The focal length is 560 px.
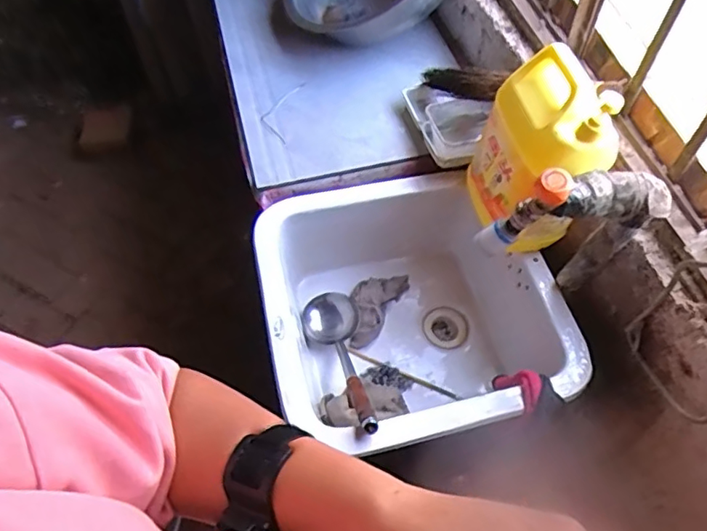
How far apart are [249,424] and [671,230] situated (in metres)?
0.670

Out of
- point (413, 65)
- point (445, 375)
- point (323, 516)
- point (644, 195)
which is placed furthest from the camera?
point (413, 65)

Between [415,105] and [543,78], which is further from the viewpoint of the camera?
[415,105]

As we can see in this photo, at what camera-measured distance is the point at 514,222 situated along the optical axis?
2.429 ft

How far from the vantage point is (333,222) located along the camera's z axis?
3.331 feet

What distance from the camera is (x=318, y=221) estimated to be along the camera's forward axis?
100.4 cm

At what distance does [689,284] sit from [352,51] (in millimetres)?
751

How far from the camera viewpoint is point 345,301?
1.031 m

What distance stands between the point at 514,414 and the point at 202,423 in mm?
570

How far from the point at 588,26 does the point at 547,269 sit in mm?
386

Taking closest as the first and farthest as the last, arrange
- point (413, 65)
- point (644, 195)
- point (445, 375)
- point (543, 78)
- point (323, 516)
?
1. point (323, 516)
2. point (644, 195)
3. point (543, 78)
4. point (445, 375)
5. point (413, 65)

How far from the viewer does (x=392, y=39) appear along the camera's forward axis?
112.9 cm

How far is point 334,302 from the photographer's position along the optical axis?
103.6cm

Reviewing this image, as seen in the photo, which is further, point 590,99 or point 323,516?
point 590,99

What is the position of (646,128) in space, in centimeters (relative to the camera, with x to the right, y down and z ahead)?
(43.5, -20.4, 84.5)

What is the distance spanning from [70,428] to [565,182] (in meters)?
0.584

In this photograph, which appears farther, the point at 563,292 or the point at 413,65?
the point at 413,65

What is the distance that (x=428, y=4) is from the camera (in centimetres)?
106.1

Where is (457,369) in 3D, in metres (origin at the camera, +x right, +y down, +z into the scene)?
(0.191, 0.192, 1.039)

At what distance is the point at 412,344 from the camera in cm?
106.2

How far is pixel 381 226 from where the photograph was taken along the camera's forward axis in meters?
1.055

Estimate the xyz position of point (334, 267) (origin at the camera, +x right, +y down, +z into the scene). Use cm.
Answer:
(-3.8, 0.4, 111.7)

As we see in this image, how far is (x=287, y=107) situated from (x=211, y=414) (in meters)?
0.865
